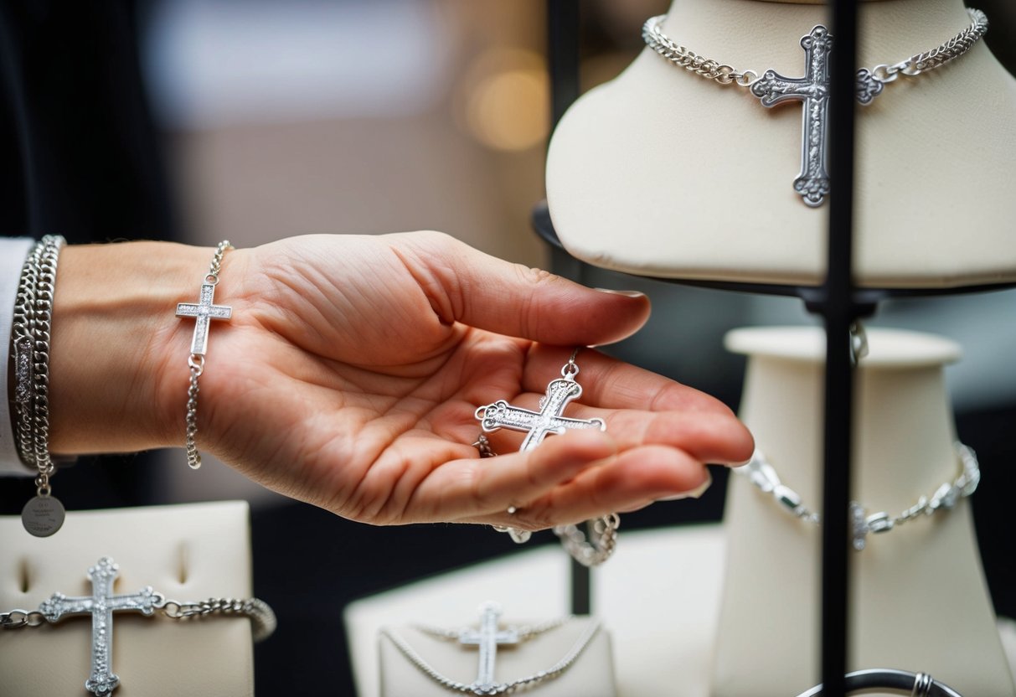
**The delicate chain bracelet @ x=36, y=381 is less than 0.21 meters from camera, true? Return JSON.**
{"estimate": false}

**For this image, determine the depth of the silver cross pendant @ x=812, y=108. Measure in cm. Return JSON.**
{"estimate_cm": 39.0}

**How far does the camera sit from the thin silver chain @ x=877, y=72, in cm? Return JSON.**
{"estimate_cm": 38.7}

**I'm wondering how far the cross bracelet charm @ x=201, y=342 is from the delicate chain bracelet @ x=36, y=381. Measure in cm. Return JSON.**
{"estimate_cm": 5.4}

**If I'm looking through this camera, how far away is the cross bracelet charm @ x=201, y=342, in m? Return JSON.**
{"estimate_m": 0.419}

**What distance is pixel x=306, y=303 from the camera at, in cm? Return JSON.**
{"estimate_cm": 42.9}

